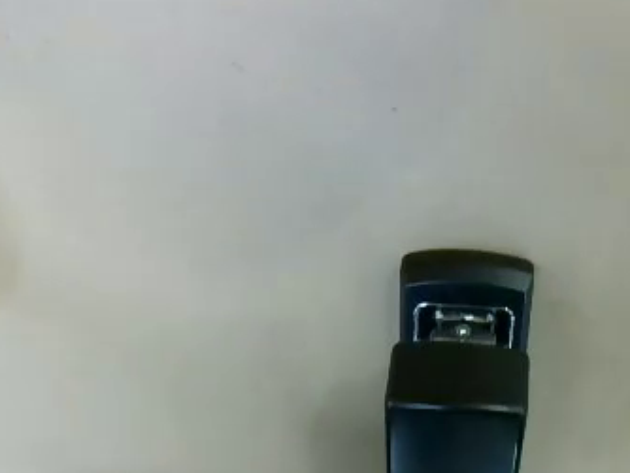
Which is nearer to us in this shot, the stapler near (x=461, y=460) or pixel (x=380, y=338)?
the stapler near (x=461, y=460)
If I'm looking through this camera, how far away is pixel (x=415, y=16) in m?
0.150 meters
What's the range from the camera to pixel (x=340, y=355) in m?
0.184 meters
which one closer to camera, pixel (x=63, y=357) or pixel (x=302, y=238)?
pixel (x=302, y=238)
